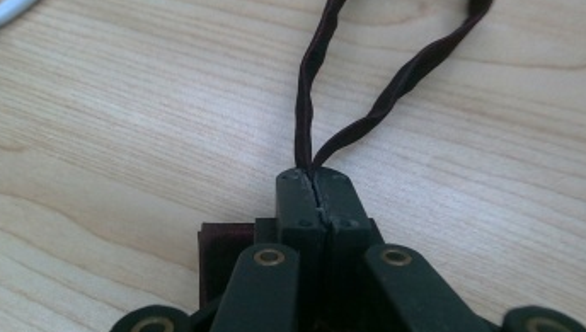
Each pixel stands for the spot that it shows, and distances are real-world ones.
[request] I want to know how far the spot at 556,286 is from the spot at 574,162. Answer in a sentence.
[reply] Going straight from the spot at 556,286 to the spot at 574,162 covers 1.6in.
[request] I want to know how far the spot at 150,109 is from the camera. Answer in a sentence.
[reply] Measured from the camera, the spot at 150,109 is 5.2in away.
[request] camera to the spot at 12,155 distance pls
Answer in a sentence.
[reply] The spot at 12,155 has a depth from the camera of 5.1in.
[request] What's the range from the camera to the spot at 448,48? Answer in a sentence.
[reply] The distance between the lens and the spot at 448,48 is 5.2in.
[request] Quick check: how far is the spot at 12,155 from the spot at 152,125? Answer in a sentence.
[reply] The actual distance between the spot at 12,155 and the spot at 152,125 is close to 2.1in.
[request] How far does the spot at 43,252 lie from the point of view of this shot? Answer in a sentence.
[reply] In camera coordinates, the spot at 43,252 has a depth of 4.8in.
